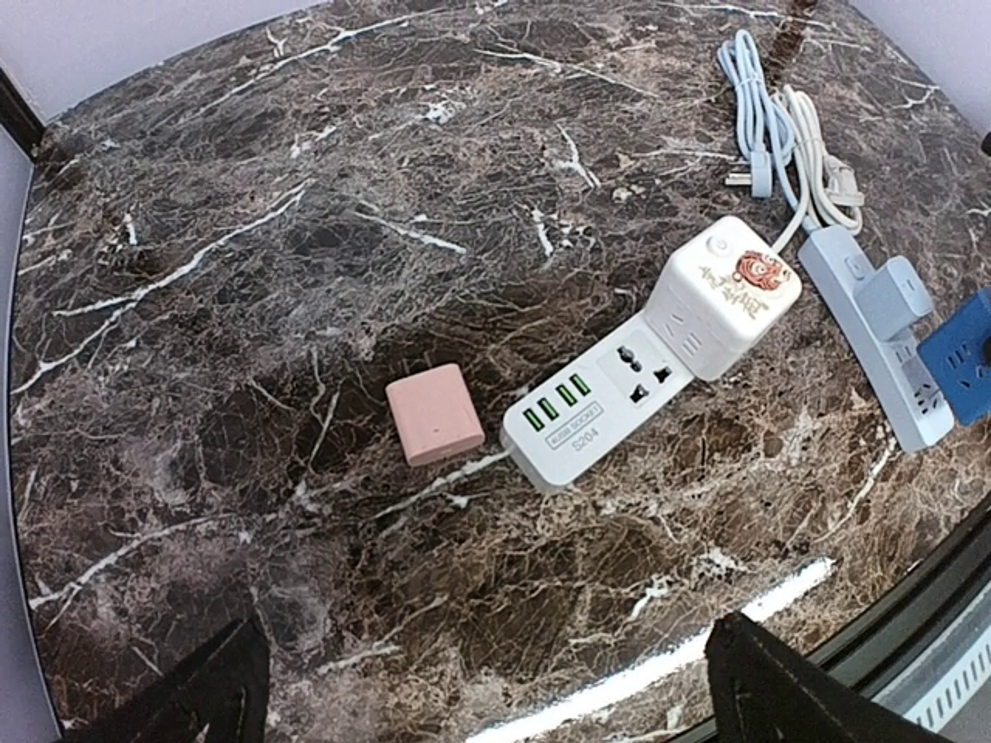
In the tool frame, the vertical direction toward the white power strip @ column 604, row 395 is down.
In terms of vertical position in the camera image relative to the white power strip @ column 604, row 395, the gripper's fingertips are further down.
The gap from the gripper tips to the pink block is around 18.7 cm.
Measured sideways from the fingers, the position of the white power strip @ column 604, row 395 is 6.0 cm to the right.
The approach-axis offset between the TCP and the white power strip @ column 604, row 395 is 18.2 cm.
